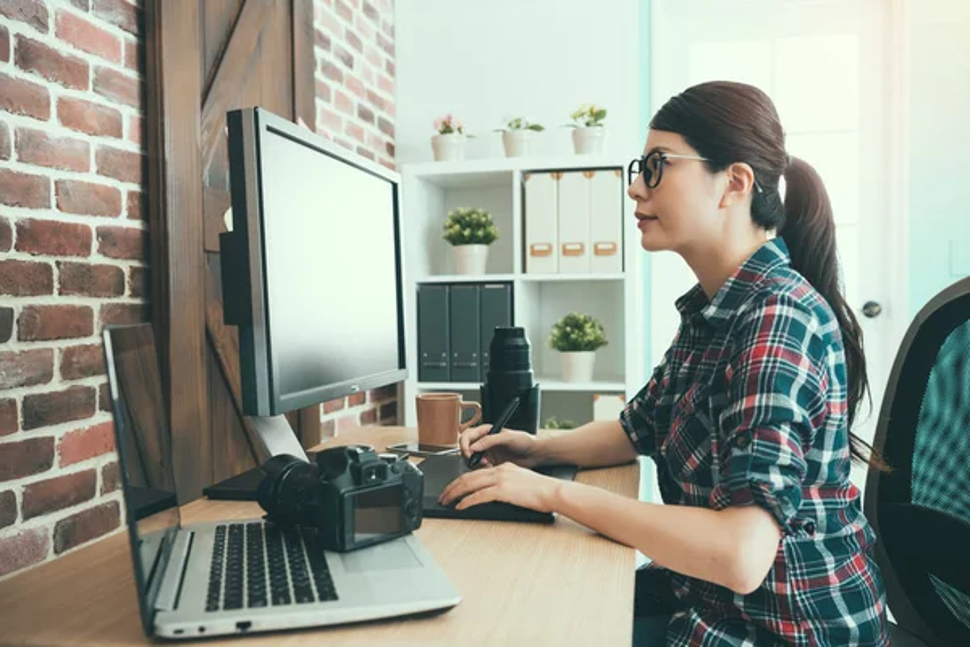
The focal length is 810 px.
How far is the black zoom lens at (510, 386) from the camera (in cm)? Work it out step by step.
Edge pixels: (512, 326), (512, 430)
Real span ≈ 19.0 cm
Span in pixels = 430 - 326 = 104 px
Depth = focal length × real span / span in pixels = 810 × 19.0 / 104 = 148.0 cm
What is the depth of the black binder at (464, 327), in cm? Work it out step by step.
Edge pixels: (463, 284), (465, 382)
Real span ≈ 33.1 cm
Span in pixels = √((465 - 463)² + (382 - 284)²) = 98 px
Depth = focal length × real span / span in pixels = 810 × 33.1 / 98 = 273.6 cm
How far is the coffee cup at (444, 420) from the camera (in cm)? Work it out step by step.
Edge pixels: (416, 416), (480, 416)
Real span ≈ 12.4 cm
Span in pixels = 480 - 416 = 64 px
Depth = focal length × real span / span in pixels = 810 × 12.4 / 64 = 156.9 cm
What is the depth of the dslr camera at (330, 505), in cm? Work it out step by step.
Edge pixels: (256, 499), (423, 499)
Real span ≈ 18.9 cm
Span in pixels = 423 - 256 = 167 px
Depth = focal length × real span / span in pixels = 810 × 18.9 / 167 = 91.7 cm
